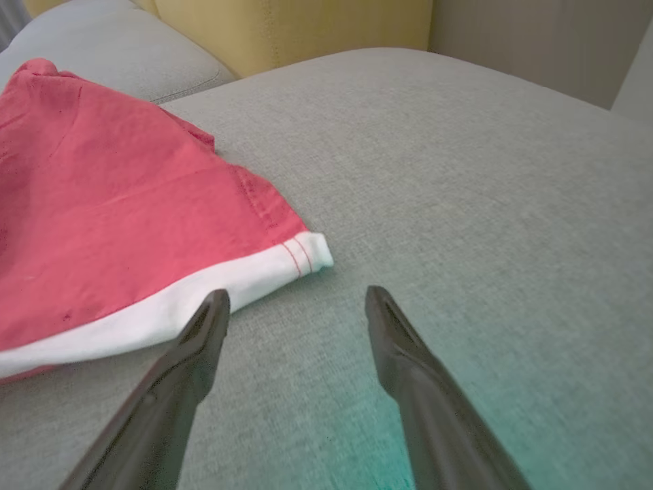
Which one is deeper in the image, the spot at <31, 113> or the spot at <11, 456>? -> The spot at <31, 113>.
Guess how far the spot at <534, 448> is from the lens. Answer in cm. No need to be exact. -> 11 centimeters, roughly.
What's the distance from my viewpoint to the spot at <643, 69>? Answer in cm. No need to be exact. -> Maybe 61 centimeters.
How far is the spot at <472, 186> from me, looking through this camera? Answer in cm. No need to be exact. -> Approximately 19 centimeters.
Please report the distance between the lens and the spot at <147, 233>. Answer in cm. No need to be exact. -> I'd say 16 centimeters.
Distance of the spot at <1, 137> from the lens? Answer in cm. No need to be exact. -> 17 centimeters or so.
